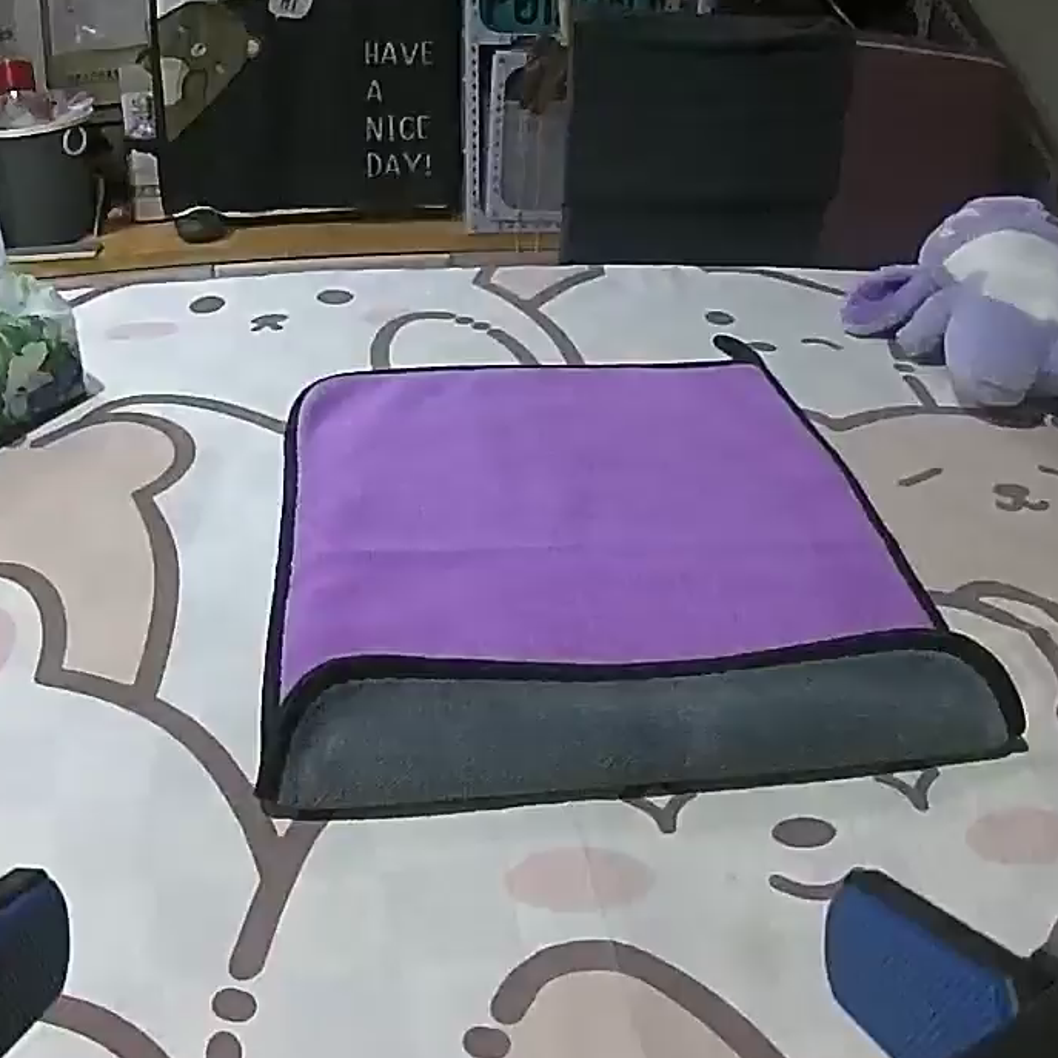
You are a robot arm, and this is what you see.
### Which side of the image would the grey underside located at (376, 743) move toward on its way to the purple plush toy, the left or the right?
right

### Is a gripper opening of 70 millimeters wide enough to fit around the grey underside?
yep

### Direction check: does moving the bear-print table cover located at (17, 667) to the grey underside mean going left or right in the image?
right

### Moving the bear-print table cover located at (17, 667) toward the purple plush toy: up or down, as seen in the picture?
up

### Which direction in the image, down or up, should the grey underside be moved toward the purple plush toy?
up

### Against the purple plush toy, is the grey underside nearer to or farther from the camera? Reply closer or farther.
closer

